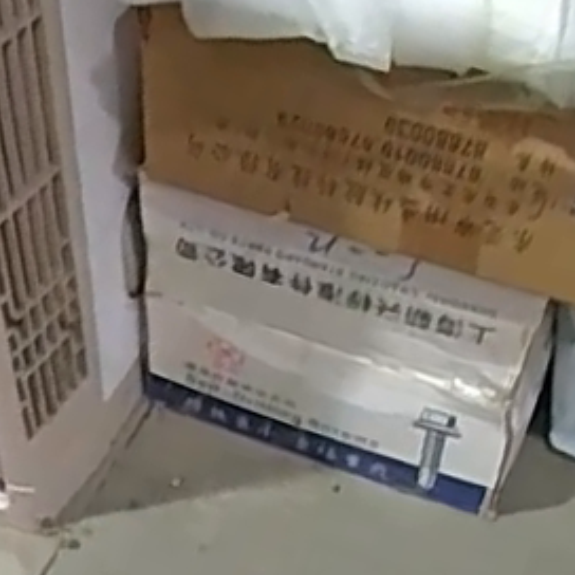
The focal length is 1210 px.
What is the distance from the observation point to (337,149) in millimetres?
870

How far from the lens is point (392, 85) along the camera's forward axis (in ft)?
2.59

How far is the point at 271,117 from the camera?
0.87m

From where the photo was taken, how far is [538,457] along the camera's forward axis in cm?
116.4

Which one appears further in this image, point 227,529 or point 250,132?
point 227,529

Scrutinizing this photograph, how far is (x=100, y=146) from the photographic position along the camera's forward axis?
3.207ft

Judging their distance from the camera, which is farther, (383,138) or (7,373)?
(7,373)

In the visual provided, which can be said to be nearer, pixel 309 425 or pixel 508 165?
pixel 508 165

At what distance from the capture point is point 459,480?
1.10m

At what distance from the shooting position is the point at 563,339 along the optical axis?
3.625 feet

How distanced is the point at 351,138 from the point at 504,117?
0.377 feet

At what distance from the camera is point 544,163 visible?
81.8cm

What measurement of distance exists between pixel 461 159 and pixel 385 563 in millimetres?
424

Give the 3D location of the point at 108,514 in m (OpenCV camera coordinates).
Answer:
(-0.161, 0.204, 1.077)

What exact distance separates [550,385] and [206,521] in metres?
0.34

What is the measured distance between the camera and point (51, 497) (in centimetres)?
105.2

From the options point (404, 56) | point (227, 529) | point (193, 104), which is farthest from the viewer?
point (227, 529)

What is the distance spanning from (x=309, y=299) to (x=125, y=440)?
10.71 inches

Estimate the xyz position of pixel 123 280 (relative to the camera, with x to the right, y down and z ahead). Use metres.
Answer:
(-0.146, -0.006, 1.079)

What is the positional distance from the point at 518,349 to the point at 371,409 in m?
0.15

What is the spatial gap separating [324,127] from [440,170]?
0.09 meters

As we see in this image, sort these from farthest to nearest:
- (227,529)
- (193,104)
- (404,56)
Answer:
(227,529), (193,104), (404,56)

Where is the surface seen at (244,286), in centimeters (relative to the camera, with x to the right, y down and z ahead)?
(-3.7, -0.1, 103.6)
